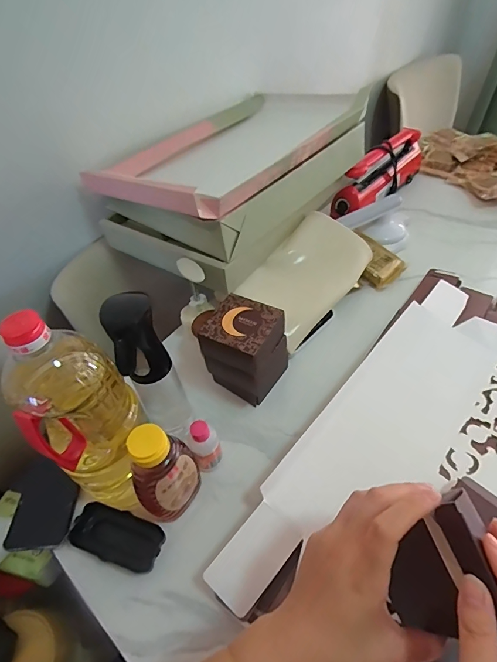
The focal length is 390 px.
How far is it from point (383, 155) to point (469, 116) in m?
1.105

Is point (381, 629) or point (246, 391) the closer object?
point (381, 629)

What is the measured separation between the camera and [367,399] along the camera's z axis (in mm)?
520

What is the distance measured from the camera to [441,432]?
0.503m

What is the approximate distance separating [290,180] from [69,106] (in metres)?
0.331

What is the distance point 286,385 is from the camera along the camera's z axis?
1.983 feet

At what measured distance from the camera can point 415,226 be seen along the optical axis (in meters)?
0.818

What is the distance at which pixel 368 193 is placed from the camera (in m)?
0.846

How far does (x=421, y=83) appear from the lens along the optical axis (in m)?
1.365

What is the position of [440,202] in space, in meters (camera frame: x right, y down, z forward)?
(0.444, -0.297, 0.894)

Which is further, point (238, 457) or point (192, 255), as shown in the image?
point (192, 255)

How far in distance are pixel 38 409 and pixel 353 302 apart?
529 millimetres

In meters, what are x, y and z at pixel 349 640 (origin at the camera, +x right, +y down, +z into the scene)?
(0.066, 0.203, 0.254)

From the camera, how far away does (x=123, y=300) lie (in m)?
0.398

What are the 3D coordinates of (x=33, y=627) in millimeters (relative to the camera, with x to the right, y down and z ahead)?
(-283, 390, 508)

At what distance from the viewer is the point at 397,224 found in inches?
31.66

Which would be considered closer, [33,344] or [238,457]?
[33,344]

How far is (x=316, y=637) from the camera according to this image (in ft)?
0.849

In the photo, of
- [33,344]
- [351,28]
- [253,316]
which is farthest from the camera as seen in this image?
[351,28]

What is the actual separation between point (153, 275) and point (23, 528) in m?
0.450

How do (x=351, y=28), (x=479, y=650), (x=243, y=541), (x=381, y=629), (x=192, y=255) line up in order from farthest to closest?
1. (x=351, y=28)
2. (x=192, y=255)
3. (x=243, y=541)
4. (x=381, y=629)
5. (x=479, y=650)

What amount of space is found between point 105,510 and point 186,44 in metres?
0.740

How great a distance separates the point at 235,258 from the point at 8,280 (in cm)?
38.5
